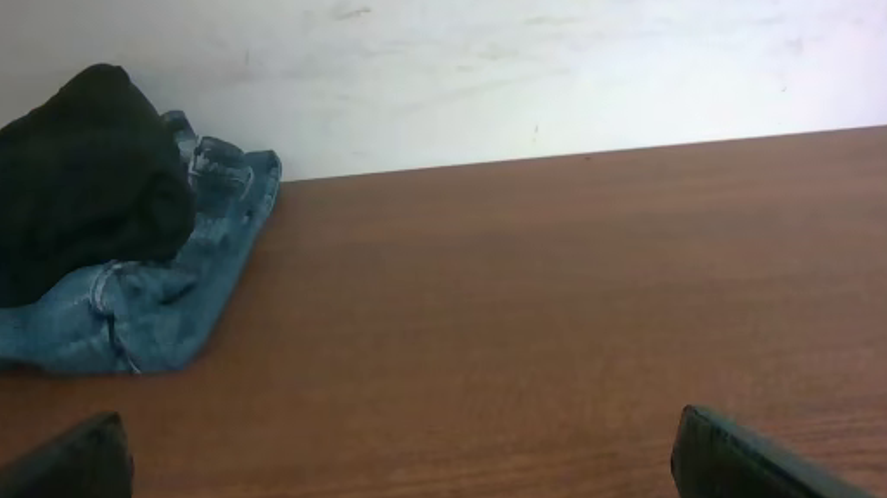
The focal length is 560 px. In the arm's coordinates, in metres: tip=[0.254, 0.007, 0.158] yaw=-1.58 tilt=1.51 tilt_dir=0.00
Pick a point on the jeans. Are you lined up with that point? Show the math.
Jeans: pixel (111, 308)
Spot straight below the gripper: below the picture
Offset right in the picture ≈ -0.189 m
Offset up in the picture ≈ 0.206 m
Picture right, in the arm's axes = (cos(yaw), sin(yaw)) = (cos(-1.58), sin(-1.58)) = (-0.009, -1.000)
Picture up, in the arm's axes = (-sin(yaw), cos(yaw)) = (1.000, -0.009)
Move = offset right * picture right + offset up * picture up = -0.189 * (-0.009, -1.000) + 0.206 * (1.000, -0.009) = (0.208, 0.187) m
Goal = tip + move = (0.254, 0.007) + (0.208, 0.187) = (0.462, 0.194) m
Distance to move = sqrt(0.208^2 + 0.187^2) = 0.280 m
Lined up (within 0.02 m)? 0.280 >= 0.02, so no
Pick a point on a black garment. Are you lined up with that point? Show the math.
Black garment: pixel (25, 211)
Spot straight below the gripper: below the picture
Offset right in the picture ≈ -0.268 m
Offset up in the picture ≈ 0.272 m
Picture right, in the arm's axes = (cos(yaw), sin(yaw)) = (cos(-1.58), sin(-1.58)) = (-0.009, -1.000)
Picture up, in the arm's axes = (-sin(yaw), cos(yaw)) = (1.000, -0.009)
Move = offset right * picture right + offset up * picture up = -0.268 * (-0.009, -1.000) + 0.272 * (1.000, -0.009) = (0.274, 0.266) m
Goal = tip + move = (0.254, 0.007) + (0.274, 0.266) = (0.528, 0.273) m
Distance to move = sqrt(0.274^2 + 0.266^2) = 0.382 m
Lined up (within 0.02 m)? 0.382 >= 0.02, so no
